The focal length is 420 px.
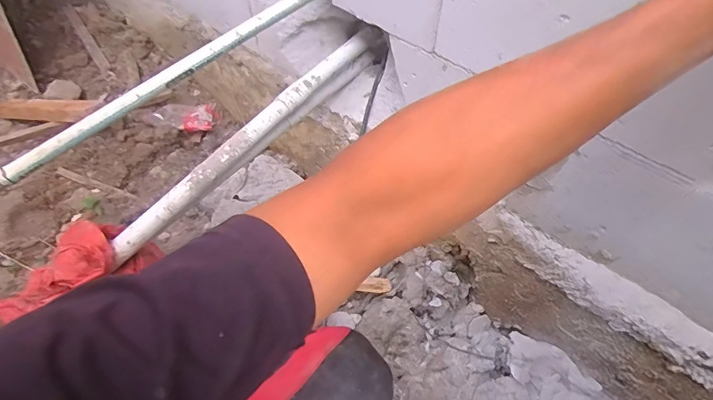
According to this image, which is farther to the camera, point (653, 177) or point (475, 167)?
point (653, 177)

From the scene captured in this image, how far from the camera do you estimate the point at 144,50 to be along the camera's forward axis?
49.88 inches

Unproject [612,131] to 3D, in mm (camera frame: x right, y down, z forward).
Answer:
(281, -76, 466)

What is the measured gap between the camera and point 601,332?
0.63 m

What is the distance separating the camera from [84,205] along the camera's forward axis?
950mm

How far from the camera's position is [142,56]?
1278 millimetres

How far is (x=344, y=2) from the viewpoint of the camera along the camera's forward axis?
25.55 inches

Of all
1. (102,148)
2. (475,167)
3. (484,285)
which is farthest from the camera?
(102,148)

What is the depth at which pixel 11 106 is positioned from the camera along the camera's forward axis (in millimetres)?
1190

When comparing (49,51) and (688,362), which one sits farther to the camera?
(49,51)

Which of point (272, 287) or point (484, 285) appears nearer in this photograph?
point (272, 287)

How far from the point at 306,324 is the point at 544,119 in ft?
0.57

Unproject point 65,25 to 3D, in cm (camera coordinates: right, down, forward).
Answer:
(-97.5, -58.5, 142.4)

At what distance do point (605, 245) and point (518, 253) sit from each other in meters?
0.12

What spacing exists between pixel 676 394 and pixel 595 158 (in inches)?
15.13

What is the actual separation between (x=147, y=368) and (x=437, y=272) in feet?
2.21

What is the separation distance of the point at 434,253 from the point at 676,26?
63.1 centimetres

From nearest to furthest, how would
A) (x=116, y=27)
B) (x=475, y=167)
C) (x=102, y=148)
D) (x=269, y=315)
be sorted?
(x=269, y=315)
(x=475, y=167)
(x=102, y=148)
(x=116, y=27)

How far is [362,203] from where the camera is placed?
0.833 feet

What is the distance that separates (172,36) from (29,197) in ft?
1.76

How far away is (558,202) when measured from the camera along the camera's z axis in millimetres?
579

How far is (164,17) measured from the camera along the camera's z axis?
112.6 cm

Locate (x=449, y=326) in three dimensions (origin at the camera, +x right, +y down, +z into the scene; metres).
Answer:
(0.176, 0.241, 0.808)
